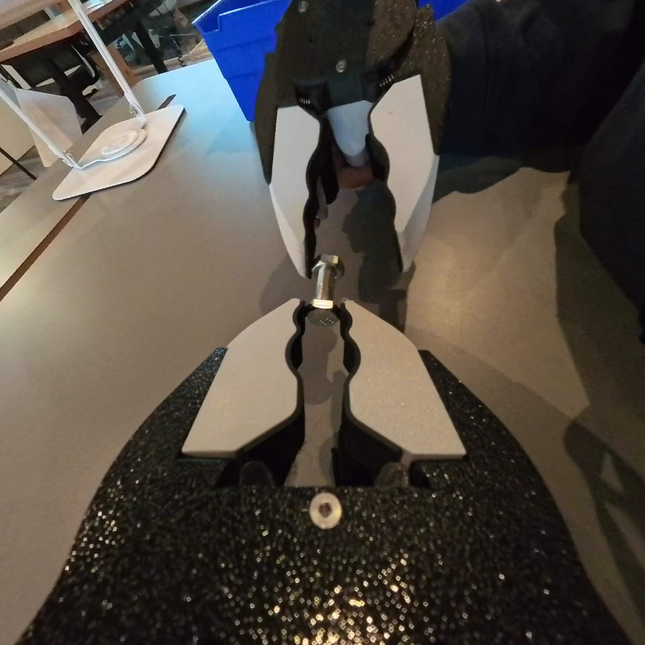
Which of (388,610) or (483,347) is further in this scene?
(483,347)

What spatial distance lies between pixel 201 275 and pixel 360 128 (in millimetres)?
168

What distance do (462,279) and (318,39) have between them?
0.156 meters

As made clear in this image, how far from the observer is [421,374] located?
3.34 inches

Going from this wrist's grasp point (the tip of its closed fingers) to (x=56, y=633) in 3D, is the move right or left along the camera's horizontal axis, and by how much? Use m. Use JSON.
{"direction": "left", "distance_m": 0.039}

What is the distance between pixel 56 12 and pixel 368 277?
3.761 meters

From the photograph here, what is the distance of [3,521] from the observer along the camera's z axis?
164 mm

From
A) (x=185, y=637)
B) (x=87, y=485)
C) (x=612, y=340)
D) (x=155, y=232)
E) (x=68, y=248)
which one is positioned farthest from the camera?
(x=68, y=248)

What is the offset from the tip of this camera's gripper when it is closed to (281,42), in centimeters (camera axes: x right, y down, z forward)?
(-2.2, -14.1, 0.1)

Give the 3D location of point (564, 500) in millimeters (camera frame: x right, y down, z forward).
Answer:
(102, 75, 114)

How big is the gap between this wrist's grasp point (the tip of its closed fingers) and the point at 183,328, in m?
0.129

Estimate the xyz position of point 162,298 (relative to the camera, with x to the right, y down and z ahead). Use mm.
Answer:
(-139, -21, 235)

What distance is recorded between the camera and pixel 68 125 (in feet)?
6.304

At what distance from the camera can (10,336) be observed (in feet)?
0.836

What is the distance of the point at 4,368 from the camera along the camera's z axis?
234 millimetres

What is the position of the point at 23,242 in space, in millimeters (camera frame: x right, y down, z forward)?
(-385, -103, 348)

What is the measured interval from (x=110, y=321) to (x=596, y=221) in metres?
0.358

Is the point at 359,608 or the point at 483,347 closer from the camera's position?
the point at 359,608

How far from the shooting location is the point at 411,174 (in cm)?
13.1

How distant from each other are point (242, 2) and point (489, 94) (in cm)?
39.0

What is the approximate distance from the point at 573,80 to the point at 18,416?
0.446m

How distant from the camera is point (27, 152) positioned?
3016mm

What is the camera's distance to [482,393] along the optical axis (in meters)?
0.142

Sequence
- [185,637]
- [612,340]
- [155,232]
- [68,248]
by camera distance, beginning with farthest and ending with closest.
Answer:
[68,248] → [155,232] → [612,340] → [185,637]

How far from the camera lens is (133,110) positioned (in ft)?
1.466

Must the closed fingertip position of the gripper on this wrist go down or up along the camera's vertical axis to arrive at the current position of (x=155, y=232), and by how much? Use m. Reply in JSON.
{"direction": "up", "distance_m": 0.087}

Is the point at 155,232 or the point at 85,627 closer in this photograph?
the point at 85,627
